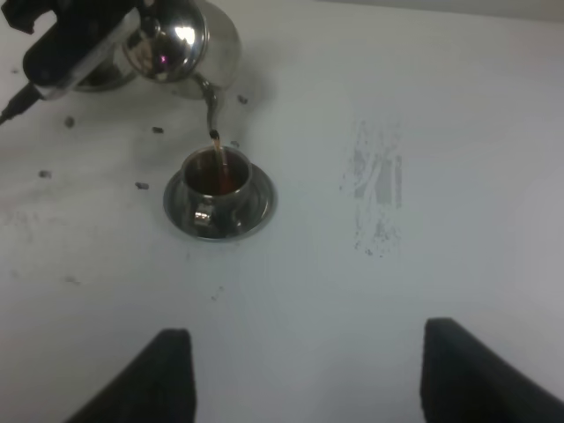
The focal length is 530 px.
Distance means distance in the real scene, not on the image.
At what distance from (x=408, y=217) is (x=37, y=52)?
1.025ft

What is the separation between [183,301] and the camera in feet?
1.325

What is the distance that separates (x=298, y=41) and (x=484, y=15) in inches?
9.90

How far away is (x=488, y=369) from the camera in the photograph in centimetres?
9.2

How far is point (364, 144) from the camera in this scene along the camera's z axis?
0.523m

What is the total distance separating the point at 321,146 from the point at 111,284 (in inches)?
9.24

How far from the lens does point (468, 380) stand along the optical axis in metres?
0.092

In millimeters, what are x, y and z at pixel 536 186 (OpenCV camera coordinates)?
(237, -27, 497)

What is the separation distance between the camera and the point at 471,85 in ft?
1.939

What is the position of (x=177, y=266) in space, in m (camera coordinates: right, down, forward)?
(-0.082, 0.041, 0.424)

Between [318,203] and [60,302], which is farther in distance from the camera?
[318,203]

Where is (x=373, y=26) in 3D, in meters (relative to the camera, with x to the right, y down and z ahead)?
(0.115, -0.233, 0.662)

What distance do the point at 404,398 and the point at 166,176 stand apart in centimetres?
27.6

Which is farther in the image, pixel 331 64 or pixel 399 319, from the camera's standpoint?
pixel 331 64

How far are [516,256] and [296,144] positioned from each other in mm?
221

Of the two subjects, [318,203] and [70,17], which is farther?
[318,203]

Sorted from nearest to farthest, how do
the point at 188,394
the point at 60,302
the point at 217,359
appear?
the point at 188,394 < the point at 217,359 < the point at 60,302

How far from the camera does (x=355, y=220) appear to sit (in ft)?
1.512

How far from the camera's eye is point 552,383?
0.376 metres

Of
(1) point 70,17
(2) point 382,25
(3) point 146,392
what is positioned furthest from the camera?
(2) point 382,25

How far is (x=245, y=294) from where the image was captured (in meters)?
0.410

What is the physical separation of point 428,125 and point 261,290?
26.0cm

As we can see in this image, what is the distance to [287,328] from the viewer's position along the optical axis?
1.291 ft
